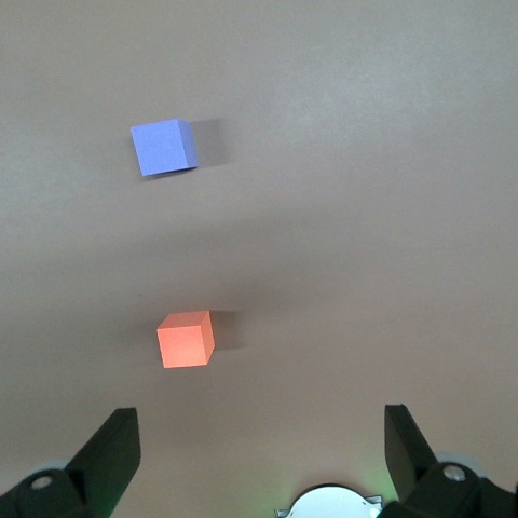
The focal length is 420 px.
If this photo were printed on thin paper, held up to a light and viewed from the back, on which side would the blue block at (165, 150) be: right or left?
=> Right
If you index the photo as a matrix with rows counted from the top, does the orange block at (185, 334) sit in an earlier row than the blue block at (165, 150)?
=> No
